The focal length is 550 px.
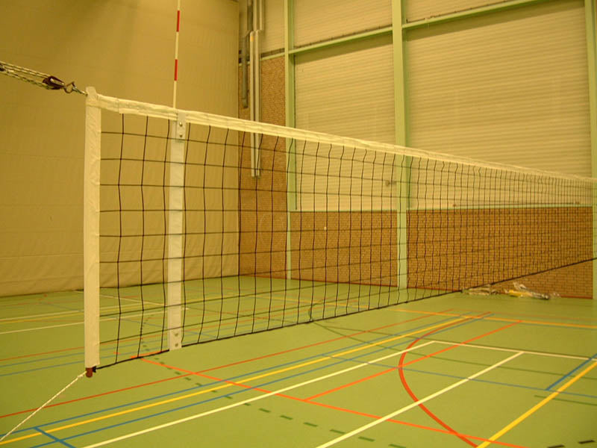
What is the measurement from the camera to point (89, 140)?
3.04m

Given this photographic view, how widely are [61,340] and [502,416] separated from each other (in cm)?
464

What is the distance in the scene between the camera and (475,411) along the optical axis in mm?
3660

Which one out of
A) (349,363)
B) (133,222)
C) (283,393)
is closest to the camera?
(283,393)

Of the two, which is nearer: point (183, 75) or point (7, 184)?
point (7, 184)

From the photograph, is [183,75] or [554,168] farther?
[183,75]

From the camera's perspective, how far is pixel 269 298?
30.5 feet

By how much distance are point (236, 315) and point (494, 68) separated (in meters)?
6.19

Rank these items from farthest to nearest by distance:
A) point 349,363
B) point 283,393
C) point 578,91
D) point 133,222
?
point 133,222 → point 578,91 → point 349,363 → point 283,393

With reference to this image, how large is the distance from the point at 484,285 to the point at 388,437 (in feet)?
22.4

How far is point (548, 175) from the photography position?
7316 mm

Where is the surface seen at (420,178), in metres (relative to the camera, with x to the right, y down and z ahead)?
(2.31, -0.87, 10.45)

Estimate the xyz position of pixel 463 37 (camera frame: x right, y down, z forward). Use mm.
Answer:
(2959, -3333, 9875)

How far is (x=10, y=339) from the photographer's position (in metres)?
6.07

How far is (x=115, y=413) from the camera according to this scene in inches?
145

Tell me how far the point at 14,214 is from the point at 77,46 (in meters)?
3.29

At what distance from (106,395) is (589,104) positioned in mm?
8198

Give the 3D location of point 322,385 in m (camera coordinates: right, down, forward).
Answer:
(0.18, 1.25, 4.27)

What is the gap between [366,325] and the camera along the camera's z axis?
6754mm

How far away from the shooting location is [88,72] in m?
10.2

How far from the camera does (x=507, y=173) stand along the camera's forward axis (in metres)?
9.50

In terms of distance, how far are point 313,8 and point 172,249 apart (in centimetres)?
970

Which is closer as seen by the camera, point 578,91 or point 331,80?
point 578,91
